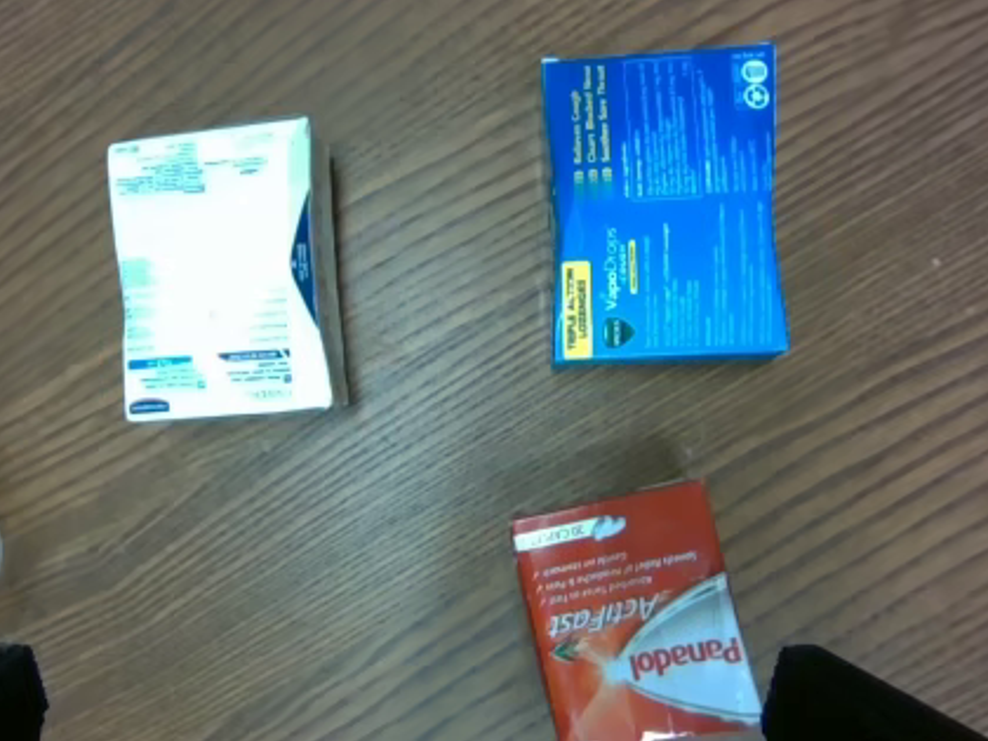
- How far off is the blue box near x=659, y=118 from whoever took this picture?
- around 27.3 cm
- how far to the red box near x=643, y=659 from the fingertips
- around 20.2 cm
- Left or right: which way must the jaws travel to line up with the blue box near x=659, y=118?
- right
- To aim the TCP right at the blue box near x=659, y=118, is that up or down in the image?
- up
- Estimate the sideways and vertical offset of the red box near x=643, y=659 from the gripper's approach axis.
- right by 8.7 cm, then down by 12.1 cm
